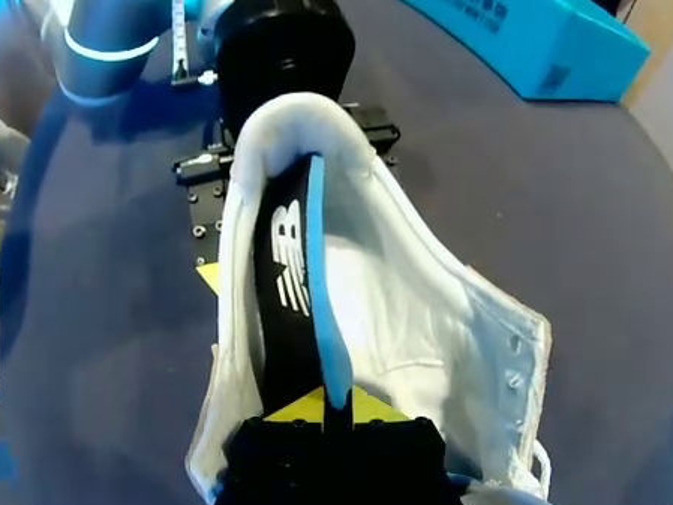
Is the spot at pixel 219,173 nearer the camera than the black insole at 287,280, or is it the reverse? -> black insole at 287,280
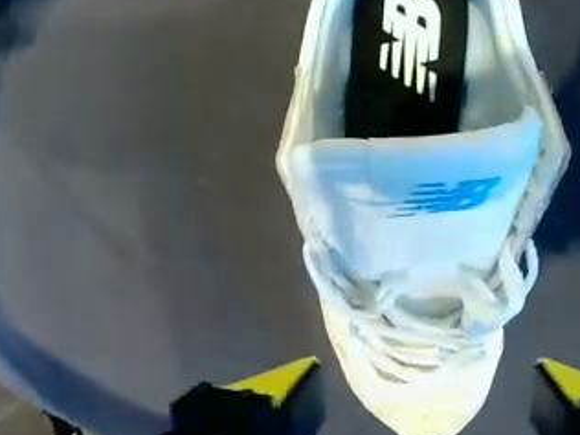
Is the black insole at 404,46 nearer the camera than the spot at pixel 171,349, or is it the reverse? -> black insole at 404,46
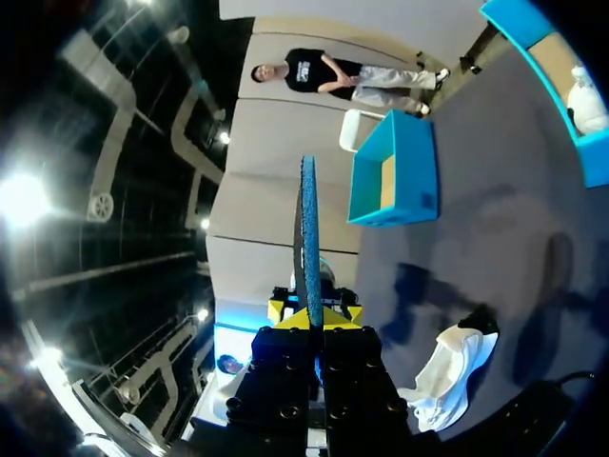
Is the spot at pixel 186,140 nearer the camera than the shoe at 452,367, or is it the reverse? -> shoe at 452,367
